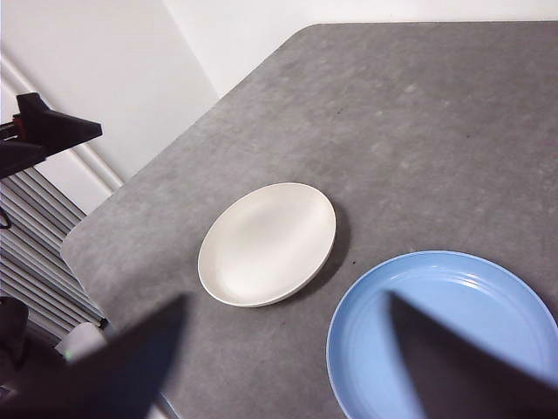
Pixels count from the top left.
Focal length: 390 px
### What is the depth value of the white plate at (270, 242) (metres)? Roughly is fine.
0.54

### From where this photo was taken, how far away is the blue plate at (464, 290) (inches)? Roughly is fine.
15

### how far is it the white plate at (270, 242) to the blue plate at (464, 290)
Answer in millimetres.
248

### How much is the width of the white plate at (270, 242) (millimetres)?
195

